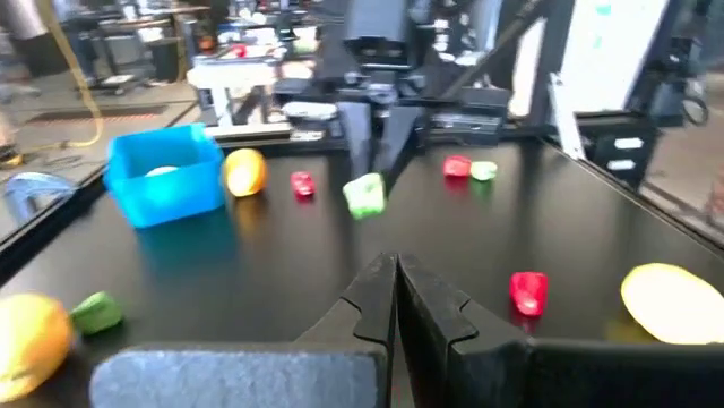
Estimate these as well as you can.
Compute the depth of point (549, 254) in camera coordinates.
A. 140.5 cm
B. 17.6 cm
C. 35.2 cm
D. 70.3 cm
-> C
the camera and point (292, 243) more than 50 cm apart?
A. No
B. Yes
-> A
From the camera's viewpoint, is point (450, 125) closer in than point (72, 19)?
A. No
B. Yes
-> B
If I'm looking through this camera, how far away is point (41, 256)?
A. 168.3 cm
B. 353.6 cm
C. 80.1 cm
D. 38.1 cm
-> D
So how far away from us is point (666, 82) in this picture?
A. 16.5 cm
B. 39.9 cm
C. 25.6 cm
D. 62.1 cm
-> D
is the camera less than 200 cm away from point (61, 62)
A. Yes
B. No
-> B
